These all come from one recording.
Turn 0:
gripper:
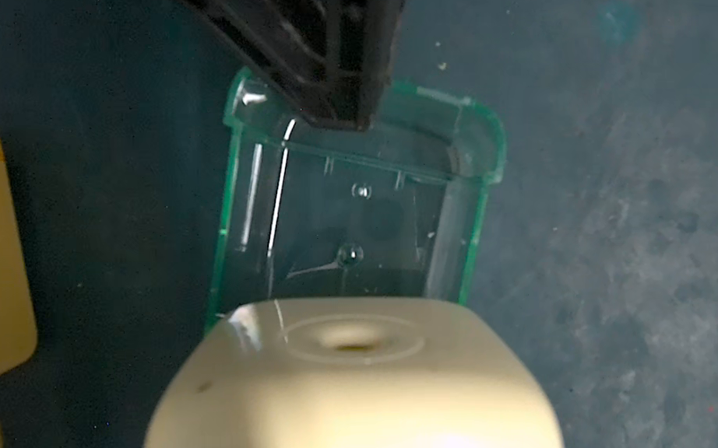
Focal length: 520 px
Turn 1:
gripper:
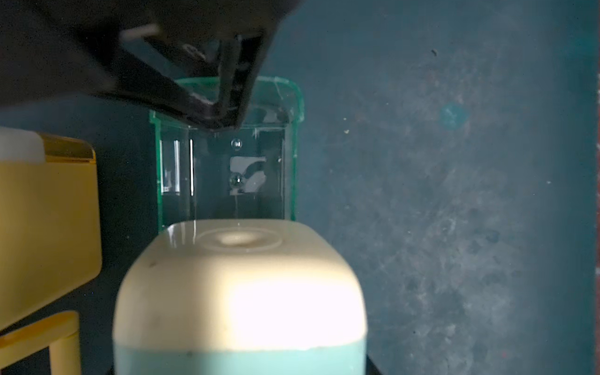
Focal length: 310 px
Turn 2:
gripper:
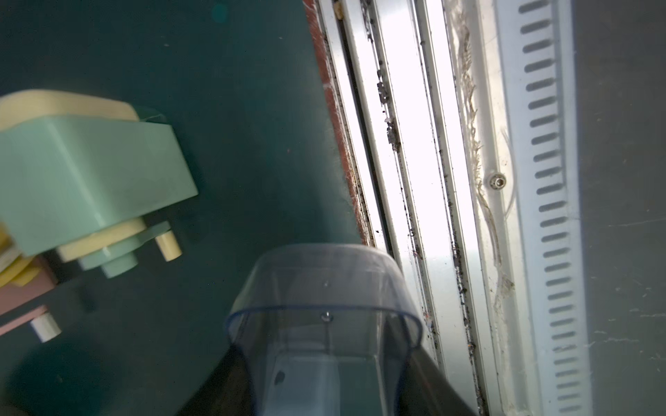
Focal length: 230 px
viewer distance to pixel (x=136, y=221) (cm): 12.5
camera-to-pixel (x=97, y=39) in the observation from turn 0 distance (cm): 13.4
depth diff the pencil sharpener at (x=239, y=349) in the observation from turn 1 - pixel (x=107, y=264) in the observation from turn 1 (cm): -7.3
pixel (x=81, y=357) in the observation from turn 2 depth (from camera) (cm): 21.4
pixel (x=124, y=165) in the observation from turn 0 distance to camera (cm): 13.5
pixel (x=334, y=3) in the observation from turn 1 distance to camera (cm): 13.6
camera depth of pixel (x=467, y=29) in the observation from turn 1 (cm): 13.9
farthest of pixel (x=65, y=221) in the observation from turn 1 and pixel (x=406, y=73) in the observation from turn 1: pixel (x=406, y=73) in the observation from turn 1
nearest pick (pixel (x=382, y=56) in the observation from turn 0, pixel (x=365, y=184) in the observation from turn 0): pixel (x=382, y=56) in the observation from turn 0
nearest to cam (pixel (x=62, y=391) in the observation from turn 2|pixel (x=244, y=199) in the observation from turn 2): pixel (x=244, y=199) in the observation from turn 2
